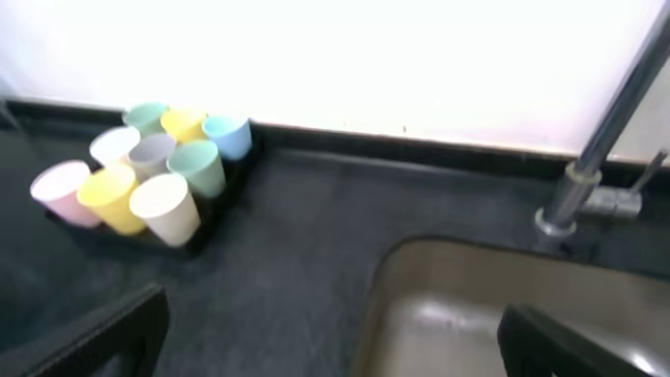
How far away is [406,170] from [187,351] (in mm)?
399

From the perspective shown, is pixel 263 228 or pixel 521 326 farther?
pixel 263 228

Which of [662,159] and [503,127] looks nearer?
[662,159]

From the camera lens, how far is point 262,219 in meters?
0.52

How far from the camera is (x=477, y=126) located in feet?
1.66

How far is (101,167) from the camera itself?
66.2 centimetres

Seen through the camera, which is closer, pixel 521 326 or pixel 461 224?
pixel 521 326

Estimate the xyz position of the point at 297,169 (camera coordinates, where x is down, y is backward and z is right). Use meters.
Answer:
(-0.039, -0.592, -0.061)

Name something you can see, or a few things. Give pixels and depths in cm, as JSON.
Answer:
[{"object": "faucet", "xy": [597, 157], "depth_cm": 37.4}, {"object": "cups", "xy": [157, 157], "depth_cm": 54.7}, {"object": "sink", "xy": [472, 313], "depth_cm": 40.7}]

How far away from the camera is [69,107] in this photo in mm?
747

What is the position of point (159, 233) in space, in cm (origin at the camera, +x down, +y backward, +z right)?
(5.5, -45.7, -23.3)

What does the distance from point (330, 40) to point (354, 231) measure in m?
0.27

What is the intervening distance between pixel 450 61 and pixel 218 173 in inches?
14.40

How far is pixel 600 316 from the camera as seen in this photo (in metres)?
0.40

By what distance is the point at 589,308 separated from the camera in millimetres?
407

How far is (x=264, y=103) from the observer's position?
593 millimetres

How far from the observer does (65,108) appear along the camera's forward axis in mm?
752

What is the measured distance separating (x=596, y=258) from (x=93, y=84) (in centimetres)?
90.4
